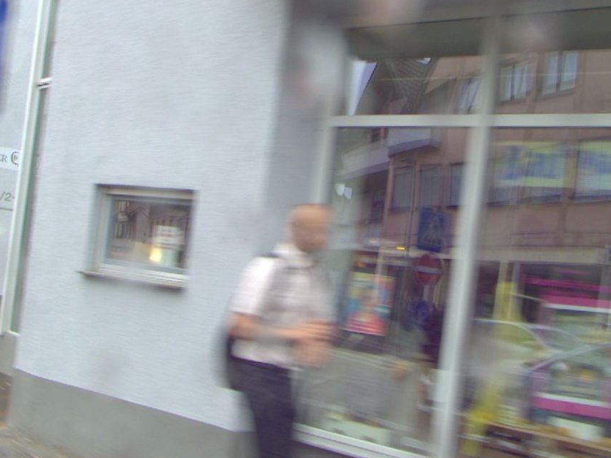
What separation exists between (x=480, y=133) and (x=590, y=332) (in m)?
1.38

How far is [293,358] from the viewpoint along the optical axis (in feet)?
11.5

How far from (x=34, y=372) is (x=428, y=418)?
321cm

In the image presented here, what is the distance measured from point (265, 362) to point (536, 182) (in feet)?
6.67

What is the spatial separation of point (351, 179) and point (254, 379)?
242 centimetres

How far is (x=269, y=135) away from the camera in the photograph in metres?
4.88

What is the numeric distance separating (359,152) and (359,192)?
11.6 inches

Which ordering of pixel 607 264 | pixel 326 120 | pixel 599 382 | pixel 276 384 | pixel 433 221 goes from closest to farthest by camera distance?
pixel 276 384
pixel 599 382
pixel 326 120
pixel 607 264
pixel 433 221

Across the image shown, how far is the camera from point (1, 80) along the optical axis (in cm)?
451

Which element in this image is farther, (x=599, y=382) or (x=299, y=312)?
(x=599, y=382)

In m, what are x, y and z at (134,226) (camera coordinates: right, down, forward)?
(-1.54, -0.02, 6.40)

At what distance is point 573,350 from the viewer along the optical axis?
14.6 ft

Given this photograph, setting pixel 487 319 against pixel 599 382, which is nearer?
pixel 599 382

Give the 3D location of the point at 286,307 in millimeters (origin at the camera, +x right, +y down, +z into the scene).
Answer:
(-97, 374, 3487)

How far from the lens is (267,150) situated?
4864 mm

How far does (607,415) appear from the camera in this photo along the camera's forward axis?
14.1 feet

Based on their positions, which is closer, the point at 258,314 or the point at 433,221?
the point at 258,314

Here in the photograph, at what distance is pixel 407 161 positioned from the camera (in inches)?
345

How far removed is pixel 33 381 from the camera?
18.8 ft

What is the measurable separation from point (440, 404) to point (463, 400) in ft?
0.91

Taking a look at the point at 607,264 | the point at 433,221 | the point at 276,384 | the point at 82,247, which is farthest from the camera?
the point at 433,221

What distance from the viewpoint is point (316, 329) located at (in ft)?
11.9

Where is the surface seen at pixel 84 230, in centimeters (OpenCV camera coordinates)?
(-176, 1, 567)
